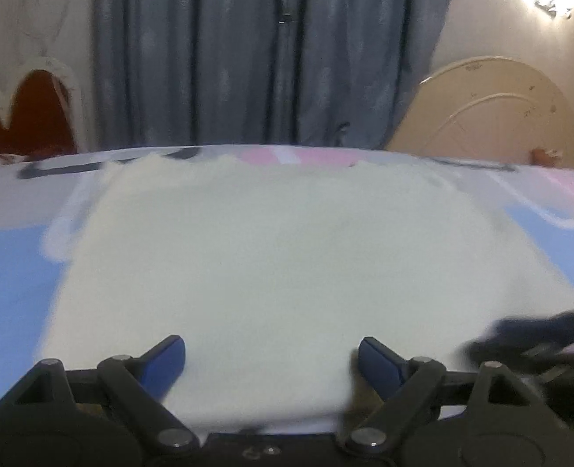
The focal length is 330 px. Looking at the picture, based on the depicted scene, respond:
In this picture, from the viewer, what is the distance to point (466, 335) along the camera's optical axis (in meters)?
0.170

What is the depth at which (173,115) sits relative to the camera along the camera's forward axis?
1.088 meters

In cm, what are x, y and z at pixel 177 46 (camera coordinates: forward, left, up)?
(97.1, 37.0, 66.3)

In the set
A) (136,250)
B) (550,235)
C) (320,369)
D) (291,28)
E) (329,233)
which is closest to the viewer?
(320,369)

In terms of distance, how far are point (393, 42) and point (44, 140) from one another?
4.683 ft

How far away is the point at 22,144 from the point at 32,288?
1.278 meters

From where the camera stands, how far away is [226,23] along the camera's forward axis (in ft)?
3.261

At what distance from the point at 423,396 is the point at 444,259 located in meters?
0.181

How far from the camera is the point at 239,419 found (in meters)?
0.122

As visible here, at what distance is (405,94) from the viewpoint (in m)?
1.168

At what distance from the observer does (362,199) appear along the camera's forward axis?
12.02 inches

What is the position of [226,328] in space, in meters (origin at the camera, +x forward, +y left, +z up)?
(0.165, 0.032, -0.049)

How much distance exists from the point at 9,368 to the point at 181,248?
0.139 meters

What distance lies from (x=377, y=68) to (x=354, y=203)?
1082 millimetres

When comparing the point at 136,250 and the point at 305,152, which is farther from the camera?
the point at 305,152

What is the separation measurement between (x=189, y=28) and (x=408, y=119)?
3.112ft

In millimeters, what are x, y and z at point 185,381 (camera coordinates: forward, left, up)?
(135, 47, -67)

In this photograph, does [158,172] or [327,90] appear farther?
[327,90]

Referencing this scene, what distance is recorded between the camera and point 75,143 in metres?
1.075

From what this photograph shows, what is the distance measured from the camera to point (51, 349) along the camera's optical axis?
0.133 meters

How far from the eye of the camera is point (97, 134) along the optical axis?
1.085 m

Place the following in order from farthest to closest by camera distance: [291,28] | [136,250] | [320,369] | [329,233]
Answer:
[291,28] → [329,233] → [136,250] → [320,369]
